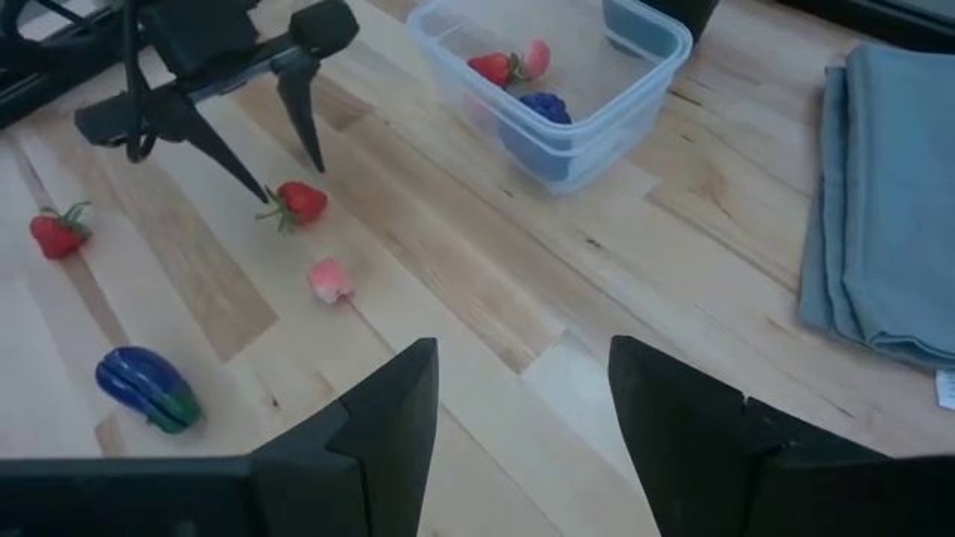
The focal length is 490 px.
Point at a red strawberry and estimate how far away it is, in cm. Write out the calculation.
Location: (496, 66)
Edge pixels: (479, 55), (512, 73)
Apparent span = sqrt((512 - 479)**2 + (73 - 55)**2) = 38 px
Physical span ~ 3.1 cm
Depth = focal length * physical span / apparent span = 490 * 3.1 / 38 = 40.0 cm
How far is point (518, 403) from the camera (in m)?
0.287
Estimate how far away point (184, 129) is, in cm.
30.8
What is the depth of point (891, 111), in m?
0.323
